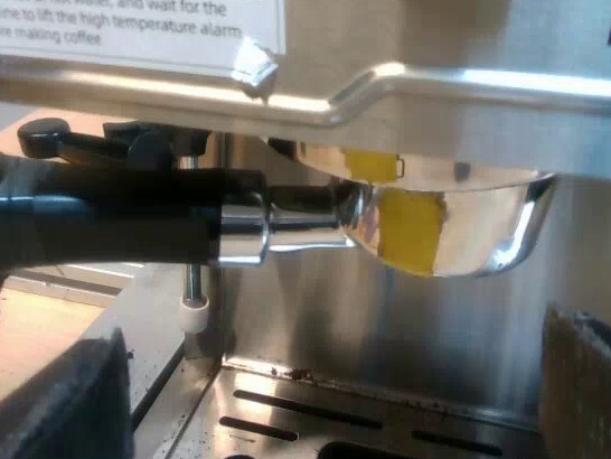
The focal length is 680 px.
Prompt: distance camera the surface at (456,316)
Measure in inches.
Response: Maybe 11.1 in.

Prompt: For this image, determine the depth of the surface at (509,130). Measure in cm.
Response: The surface at (509,130) sits about 12.0 cm away.

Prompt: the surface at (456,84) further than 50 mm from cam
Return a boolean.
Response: true

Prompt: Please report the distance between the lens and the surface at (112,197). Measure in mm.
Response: It's about 182 mm away.

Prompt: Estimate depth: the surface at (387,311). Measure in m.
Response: Approximately 0.290 m.

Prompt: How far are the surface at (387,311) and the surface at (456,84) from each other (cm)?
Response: Estimated: 18.3 cm.

